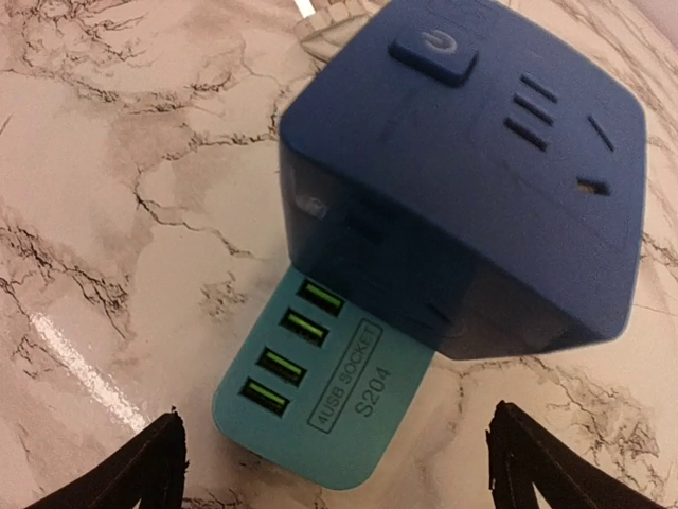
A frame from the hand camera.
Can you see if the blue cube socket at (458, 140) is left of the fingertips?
Nope
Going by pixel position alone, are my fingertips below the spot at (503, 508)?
Nope
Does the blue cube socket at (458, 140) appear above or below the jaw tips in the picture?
Above
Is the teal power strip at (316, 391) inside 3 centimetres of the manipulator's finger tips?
Yep
